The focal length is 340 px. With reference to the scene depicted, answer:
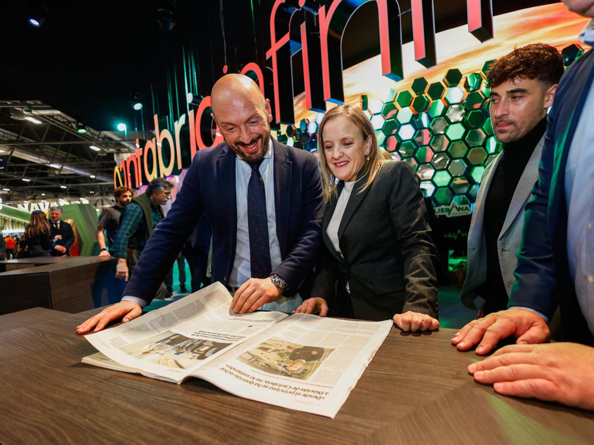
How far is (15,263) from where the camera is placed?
4.44 m

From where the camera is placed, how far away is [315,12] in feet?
10.4

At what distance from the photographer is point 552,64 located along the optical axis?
1404 millimetres

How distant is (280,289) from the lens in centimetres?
110

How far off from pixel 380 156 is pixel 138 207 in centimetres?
295

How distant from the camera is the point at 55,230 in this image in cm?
631

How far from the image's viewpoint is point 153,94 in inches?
242

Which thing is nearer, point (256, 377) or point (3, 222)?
point (256, 377)

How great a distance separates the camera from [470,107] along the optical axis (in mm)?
3684

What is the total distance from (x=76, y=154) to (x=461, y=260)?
1872 centimetres

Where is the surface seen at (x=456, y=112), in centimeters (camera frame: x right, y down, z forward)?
(181, -126, 379)

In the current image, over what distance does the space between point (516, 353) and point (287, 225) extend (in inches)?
38.1

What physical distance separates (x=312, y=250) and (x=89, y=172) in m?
21.3

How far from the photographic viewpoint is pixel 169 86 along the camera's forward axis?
5653 mm

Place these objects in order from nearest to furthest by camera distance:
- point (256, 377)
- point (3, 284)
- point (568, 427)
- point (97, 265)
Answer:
point (568, 427) < point (256, 377) < point (3, 284) < point (97, 265)

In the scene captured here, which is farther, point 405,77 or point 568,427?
point 405,77

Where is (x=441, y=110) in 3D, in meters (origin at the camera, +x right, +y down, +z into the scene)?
(1.69, -1.30, 3.90)

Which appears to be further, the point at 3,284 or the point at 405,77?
the point at 405,77

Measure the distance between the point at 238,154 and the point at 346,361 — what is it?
1028mm

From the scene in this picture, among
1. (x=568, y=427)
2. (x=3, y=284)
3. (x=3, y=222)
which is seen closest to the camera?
(x=568, y=427)

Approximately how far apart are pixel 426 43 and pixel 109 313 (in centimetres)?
260

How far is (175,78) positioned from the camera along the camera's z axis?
5.38 m

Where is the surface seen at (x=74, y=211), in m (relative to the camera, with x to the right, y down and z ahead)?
(-4.92, -0.25, 7.53)
